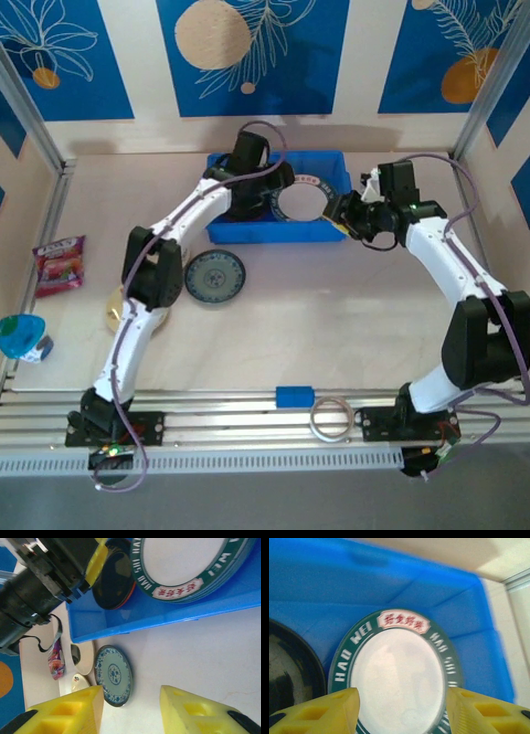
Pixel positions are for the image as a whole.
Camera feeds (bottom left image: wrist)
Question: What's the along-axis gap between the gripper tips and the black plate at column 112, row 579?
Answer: Moving straight along its axis, the tool tip reaches the level of the black plate at column 112, row 579 after 30.2 centimeters.

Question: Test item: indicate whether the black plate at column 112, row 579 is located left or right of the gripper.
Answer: Compared with the jaws, the black plate at column 112, row 579 is off to the left.

